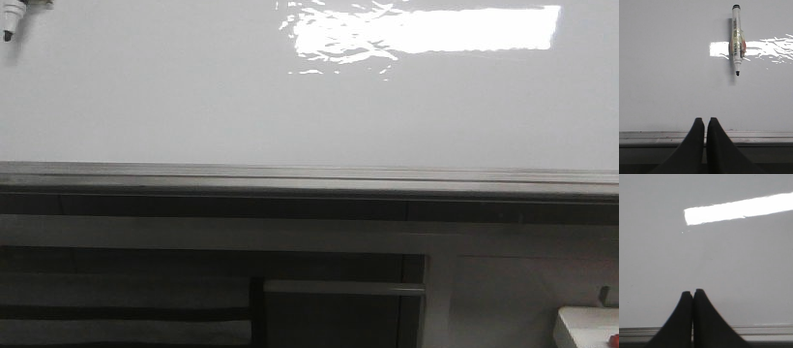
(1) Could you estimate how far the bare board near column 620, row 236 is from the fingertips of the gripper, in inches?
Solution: 9.4 inches
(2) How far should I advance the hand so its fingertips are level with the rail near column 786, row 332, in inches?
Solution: 3.8 inches
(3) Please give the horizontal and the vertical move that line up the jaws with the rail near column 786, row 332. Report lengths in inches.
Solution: Right 4.3 inches, down 4.2 inches
